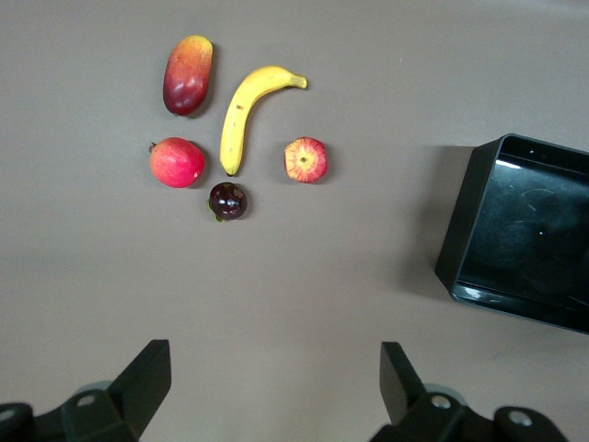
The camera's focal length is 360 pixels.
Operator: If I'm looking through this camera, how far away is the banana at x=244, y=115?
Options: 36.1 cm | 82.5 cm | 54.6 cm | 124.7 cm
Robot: 54.6 cm
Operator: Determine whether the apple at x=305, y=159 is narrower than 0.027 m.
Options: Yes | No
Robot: No
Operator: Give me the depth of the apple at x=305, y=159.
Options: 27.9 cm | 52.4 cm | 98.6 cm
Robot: 52.4 cm
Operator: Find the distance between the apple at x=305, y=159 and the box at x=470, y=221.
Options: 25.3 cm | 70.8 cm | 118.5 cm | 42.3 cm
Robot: 25.3 cm
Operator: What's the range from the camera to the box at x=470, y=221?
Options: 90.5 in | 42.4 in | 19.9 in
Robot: 19.9 in
